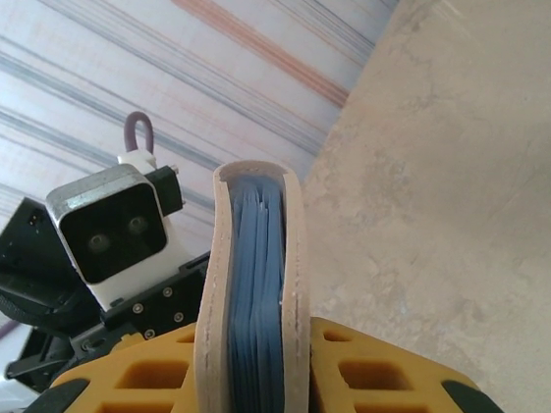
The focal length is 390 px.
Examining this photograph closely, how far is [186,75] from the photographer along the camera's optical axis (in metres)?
0.65

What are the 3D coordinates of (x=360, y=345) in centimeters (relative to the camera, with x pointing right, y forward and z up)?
(1.7, 7.6, -2.7)

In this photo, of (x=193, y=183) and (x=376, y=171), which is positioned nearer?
(x=376, y=171)

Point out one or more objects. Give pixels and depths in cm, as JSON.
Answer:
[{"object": "credit cards", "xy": [251, 286], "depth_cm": 7.3}]

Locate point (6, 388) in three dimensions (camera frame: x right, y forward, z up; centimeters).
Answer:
(-20.5, 29.0, -13.9)

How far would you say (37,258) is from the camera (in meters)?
0.22

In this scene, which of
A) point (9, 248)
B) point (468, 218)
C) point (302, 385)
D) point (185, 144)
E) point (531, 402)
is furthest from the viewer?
point (185, 144)

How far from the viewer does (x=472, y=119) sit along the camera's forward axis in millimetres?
431

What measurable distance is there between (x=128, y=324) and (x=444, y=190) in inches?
14.14

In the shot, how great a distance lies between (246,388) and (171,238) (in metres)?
0.14

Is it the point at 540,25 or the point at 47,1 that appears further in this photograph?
the point at 47,1

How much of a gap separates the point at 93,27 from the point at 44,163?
23.1 centimetres

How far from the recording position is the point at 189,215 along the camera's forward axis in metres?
0.72

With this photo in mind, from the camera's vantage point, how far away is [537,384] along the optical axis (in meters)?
0.29

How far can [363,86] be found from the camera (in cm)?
65.8

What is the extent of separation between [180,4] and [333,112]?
0.33m

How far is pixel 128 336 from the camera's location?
0.17m

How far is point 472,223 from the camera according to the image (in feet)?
1.25
